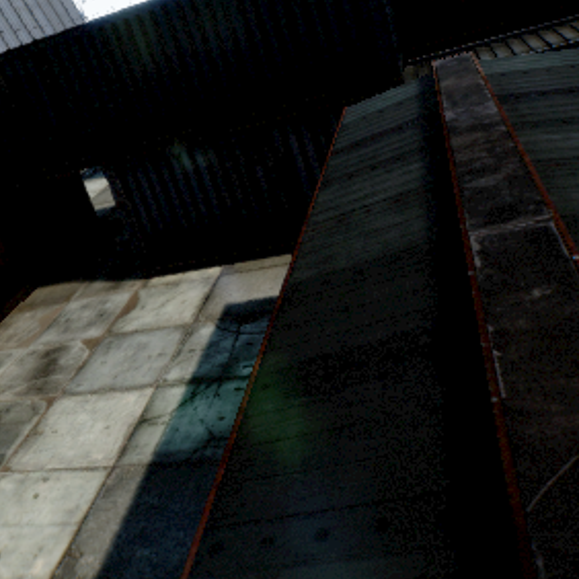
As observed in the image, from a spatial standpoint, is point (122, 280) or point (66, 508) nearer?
point (66, 508)

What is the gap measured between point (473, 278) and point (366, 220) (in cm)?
193

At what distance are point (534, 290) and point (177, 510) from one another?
20.7ft

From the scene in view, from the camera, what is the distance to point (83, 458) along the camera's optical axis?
9954 mm

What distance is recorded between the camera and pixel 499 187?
15.6ft

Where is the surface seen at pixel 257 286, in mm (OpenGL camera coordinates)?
(-706, 101, -13634)

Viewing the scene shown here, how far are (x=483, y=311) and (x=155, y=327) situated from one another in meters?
10.4

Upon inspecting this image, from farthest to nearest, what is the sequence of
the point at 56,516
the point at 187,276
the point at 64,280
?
the point at 64,280, the point at 187,276, the point at 56,516

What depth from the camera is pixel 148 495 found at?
8892mm

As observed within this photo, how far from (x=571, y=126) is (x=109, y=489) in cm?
722

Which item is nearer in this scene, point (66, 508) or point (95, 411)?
point (66, 508)

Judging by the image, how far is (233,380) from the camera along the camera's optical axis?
1079 centimetres

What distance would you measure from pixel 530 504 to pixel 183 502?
689cm

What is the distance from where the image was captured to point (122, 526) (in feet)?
27.9

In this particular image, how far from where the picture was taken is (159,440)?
989 cm

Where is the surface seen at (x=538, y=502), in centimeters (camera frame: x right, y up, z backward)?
(80, -68, -239)

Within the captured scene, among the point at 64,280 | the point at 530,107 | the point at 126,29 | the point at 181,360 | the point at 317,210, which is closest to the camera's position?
the point at 317,210

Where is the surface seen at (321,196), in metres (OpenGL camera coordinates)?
(0.30, 0.96, -6.67)

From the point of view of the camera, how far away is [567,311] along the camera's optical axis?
3.29 metres

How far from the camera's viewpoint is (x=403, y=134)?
24.1 feet

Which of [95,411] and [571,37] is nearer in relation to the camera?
[95,411]

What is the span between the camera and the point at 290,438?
3.46 meters

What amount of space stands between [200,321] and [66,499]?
4.57m
